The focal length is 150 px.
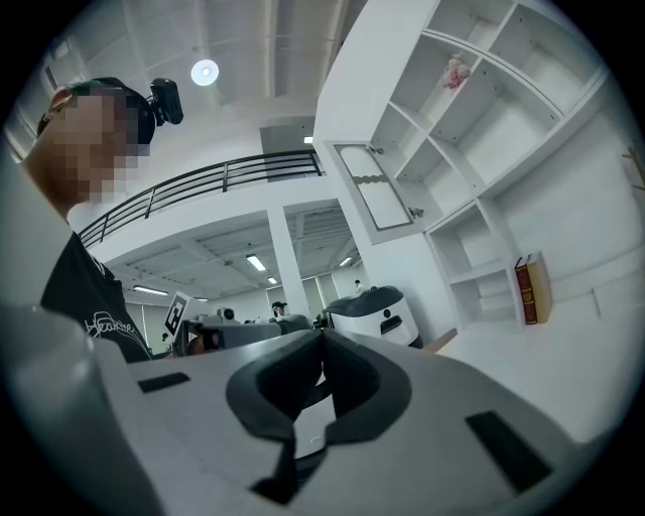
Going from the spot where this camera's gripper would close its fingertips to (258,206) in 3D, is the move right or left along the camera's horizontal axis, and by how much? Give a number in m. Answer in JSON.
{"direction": "left", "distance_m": 0.811}

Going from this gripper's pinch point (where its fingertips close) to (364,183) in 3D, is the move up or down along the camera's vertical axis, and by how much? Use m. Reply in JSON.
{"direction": "up", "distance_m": 0.382}

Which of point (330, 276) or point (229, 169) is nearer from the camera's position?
point (229, 169)

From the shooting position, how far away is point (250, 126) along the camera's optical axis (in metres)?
2.78

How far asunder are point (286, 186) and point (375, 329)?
199.1 cm

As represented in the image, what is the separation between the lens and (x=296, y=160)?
253.1 centimetres

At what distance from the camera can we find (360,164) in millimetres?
695

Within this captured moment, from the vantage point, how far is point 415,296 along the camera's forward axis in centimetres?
103.8

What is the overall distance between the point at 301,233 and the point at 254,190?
1.28 meters

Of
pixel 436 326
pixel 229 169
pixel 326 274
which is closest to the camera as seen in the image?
pixel 436 326

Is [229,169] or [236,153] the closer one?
[229,169]

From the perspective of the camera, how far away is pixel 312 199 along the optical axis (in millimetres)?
1978

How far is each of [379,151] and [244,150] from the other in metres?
3.10

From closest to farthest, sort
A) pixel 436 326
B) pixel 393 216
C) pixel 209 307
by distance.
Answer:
pixel 209 307 < pixel 393 216 < pixel 436 326

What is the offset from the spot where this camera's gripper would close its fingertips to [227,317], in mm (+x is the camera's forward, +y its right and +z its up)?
(89, -134, -41)

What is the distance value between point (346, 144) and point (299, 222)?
75.89 inches

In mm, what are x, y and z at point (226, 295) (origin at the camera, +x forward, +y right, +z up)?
(5264, -3729, -1591)

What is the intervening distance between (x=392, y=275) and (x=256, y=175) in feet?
8.46

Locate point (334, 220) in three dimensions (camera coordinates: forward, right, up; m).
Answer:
(3.079, 0.248, 0.717)

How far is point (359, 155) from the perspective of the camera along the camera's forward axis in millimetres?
720

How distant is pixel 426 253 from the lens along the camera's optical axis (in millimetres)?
871

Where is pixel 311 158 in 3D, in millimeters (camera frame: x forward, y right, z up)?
(2497, -183, 1752)

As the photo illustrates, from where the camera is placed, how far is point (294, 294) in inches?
59.59

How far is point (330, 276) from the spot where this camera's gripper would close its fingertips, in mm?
5507

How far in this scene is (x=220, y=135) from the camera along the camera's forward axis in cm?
262.4

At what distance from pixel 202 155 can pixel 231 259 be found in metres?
2.42

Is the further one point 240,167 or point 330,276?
point 330,276
